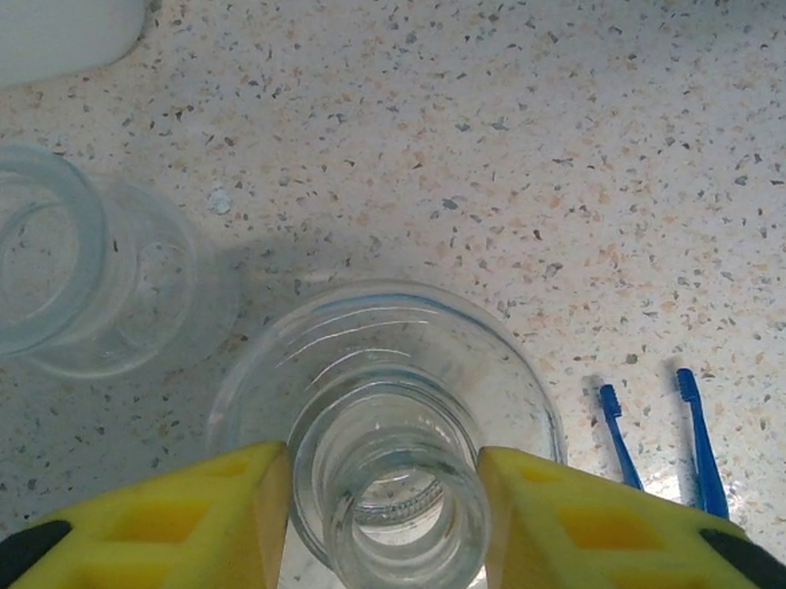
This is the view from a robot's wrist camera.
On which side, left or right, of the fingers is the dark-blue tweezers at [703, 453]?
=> right
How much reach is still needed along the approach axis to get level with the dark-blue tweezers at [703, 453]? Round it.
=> 5 cm
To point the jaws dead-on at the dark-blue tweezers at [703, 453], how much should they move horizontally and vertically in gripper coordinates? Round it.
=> right 10 cm / down 4 cm
